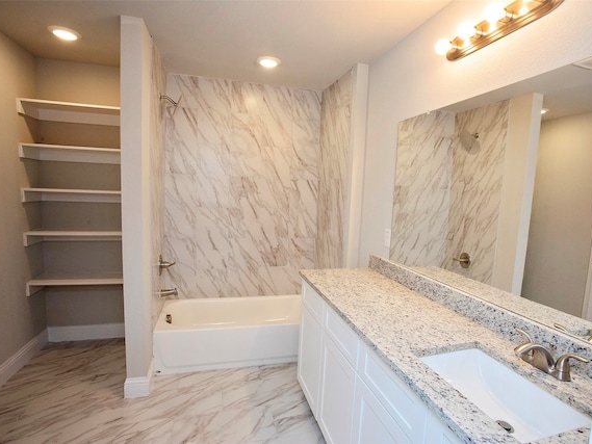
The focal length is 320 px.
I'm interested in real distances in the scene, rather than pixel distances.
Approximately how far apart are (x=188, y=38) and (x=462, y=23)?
1736 millimetres

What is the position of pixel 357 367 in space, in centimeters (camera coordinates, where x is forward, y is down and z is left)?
(138, 63, -27)

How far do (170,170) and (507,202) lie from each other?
8.94 feet

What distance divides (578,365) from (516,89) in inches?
42.1

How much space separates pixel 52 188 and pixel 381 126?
277cm

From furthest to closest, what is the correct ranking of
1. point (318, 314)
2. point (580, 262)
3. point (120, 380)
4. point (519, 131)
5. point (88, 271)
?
point (88, 271), point (120, 380), point (318, 314), point (519, 131), point (580, 262)

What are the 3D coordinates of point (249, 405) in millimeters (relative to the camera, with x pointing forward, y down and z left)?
(2194, 1249, 318)

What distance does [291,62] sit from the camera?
2.57 meters

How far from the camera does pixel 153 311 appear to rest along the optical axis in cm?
247

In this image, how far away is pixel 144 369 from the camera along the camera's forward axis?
226cm

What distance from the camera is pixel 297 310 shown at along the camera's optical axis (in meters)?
3.23

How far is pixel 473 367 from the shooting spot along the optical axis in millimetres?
1193

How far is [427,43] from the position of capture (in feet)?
6.05

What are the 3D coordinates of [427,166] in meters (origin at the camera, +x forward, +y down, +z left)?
(1.89, -0.33, -0.79)

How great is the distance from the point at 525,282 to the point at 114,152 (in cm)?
299

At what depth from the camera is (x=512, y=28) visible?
4.22 feet

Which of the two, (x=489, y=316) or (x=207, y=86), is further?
(x=207, y=86)

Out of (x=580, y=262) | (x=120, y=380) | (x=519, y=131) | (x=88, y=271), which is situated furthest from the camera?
(x=88, y=271)

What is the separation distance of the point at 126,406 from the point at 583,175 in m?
2.76

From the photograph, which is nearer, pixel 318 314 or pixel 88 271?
pixel 318 314

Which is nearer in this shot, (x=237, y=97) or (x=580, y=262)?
(x=580, y=262)

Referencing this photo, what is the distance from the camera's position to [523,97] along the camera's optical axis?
4.27ft

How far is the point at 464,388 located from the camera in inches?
45.1
